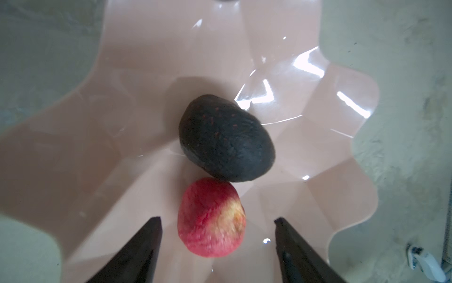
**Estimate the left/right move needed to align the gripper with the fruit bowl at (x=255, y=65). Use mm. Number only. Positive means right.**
+34

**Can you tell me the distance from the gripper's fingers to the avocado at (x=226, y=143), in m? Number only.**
0.048

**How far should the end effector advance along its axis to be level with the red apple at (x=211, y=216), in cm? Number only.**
1.3

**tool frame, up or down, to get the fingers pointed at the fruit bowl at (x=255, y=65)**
up

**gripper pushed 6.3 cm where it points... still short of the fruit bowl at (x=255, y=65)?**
yes

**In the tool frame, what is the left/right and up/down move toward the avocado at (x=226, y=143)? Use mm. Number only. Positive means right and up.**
(+7, +37)

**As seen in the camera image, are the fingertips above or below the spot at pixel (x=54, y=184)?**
below

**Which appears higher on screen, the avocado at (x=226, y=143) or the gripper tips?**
the avocado at (x=226, y=143)

